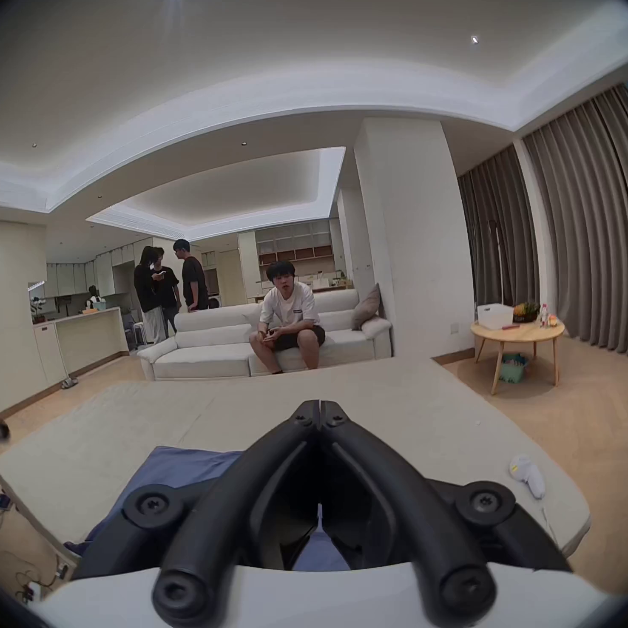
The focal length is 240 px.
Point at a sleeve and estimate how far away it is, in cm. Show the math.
Location: (310, 314)
Opposite edges: (307, 286), (310, 320)
Apparent size = sqrt((310 - 307)^2 + (320 - 286)^2) = 34 px
Real size ≈ 27.8 cm
Depth = focal length * real size / apparent size = 240 * 27.8 / 34 = 196.2 cm
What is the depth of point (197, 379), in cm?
219.0
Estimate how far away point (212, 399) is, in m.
1.014
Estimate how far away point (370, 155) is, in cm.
187.3
